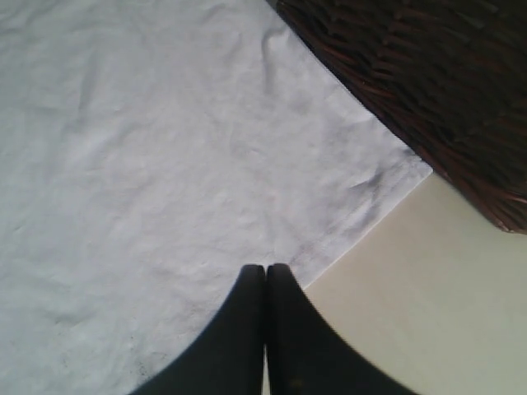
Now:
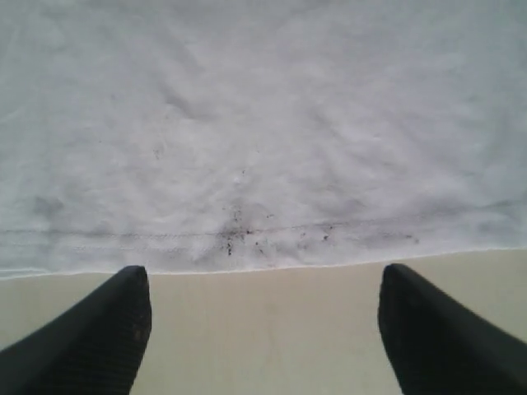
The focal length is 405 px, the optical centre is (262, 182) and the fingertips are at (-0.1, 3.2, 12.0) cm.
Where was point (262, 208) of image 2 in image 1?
[157, 354]
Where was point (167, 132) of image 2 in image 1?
[64, 343]
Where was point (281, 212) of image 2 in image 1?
[170, 349]
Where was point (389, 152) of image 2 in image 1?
[217, 267]
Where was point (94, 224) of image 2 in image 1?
out of view
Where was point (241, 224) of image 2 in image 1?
[148, 374]
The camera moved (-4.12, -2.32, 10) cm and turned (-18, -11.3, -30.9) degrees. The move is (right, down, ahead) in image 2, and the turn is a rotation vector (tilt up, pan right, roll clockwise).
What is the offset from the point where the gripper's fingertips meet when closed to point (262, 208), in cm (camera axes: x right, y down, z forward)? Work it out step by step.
Match in image 1: (157, 354)
Lens distortion: small
With the camera's turn undone = (157, 354) rotated by (18, 11.3, 30.9) degrees = (206, 170)
Shift in x = 206 - 262 = -56 px
Pixels from centre = 206 - 262 = -56 px
Depth = (focal length · move right - pixels from centre · move ahead) / shift = (405 · (-4.12) - (-56) · 10) / (-56) = (-1668.6 - (-560)) / (-56) = -1108.6 / (-56) = 19.8 cm
Right of the camera = (x - centre x) · depth / focal length = (262 - 262) · 19.8 / 405 = 0.0 cm
Down from the camera = (y - centre y) · depth / focal length = (208 - 182) · 19.8 / 405 = 1.3 cm
From the fingertips = (right, down, depth) - fingertips = (0.0, 1.3, 19.8) - (-0.1, 3.2, 12.0) = (0.1, -1.9, 7.8) cm
Between the fingers? no
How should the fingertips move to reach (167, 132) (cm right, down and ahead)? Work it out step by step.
Match in image 1: (64, 343)
Lens distortion: small, but the point shifts too little to triangulate reliably
Depth by eye ≈ 20.7 cm
Right of the camera = (x - centre x) · depth / focal length = (167 - 262) · 20.7 / 405 = -4.9 cm
Down from the camera = (y - centre y) · depth / focal length = (132 - 182) · 20.7 / 405 = -2.6 cm
From the fingertips = (right, down, depth) - fingertips = (-4.9, -2.6, 20.7) - (-0.1, 3.2, 12.0) = (-4.8, -5.8, 8.7) cm
Between the fingers? no
